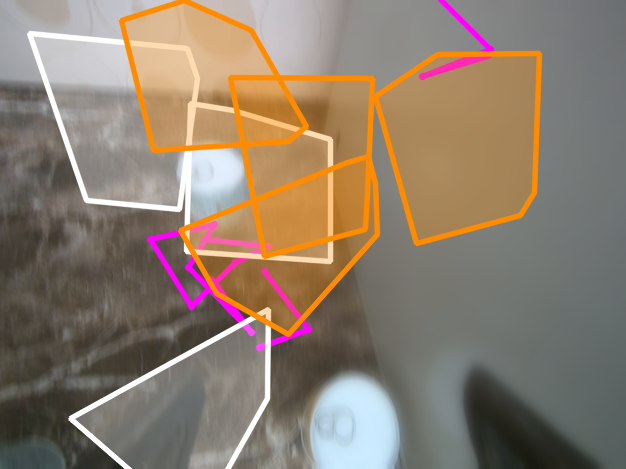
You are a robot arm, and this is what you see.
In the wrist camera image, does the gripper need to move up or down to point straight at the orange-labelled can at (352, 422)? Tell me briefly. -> Camera frame says down.
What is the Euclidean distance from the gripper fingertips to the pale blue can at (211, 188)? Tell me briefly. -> 0.26 m in a straight line.
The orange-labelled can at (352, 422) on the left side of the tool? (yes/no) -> No
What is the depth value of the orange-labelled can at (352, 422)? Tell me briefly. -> I'd say 0.22 m.
